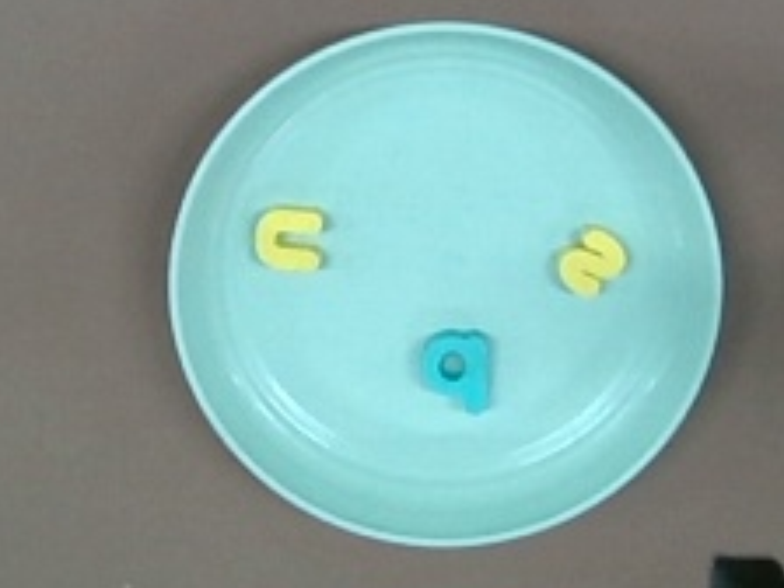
**What does the blue plate measure across? Tell me briefly.**
Best guess: 198 mm.

**How far off is the blue plate from whoever took this picture? Tell me briefly.**
507 mm from the camera.

